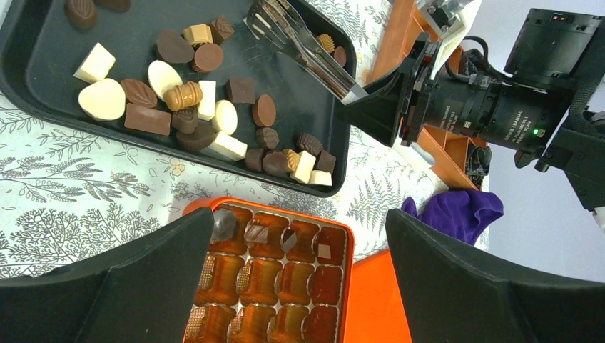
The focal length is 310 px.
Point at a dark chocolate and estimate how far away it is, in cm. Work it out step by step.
Pixel: (173, 48)
Edge pixels: (155, 46), (190, 46)
Span in the image = 190 - 155 = 35 px
Real span: about 3.1 cm
Distance from the camera = focal length * real span / span in the image = 310 * 3.1 / 35 = 27.5 cm
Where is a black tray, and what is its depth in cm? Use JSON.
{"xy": [45, 46], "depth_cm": 23.6}
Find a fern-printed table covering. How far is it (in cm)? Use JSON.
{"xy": [93, 191], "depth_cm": 24.8}
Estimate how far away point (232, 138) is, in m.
0.31
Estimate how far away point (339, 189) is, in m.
0.39
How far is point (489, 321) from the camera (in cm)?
6.8
